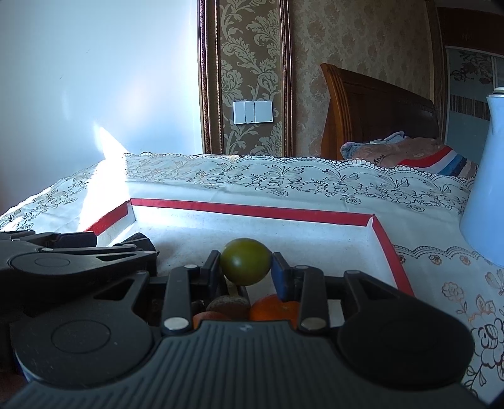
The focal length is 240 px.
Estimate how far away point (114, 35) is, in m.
0.594
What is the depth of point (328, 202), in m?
0.343
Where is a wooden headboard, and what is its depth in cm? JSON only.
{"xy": [368, 108], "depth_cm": 111.6}
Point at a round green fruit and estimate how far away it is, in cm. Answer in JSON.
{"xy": [245, 259], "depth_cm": 12.9}
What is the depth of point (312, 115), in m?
1.081
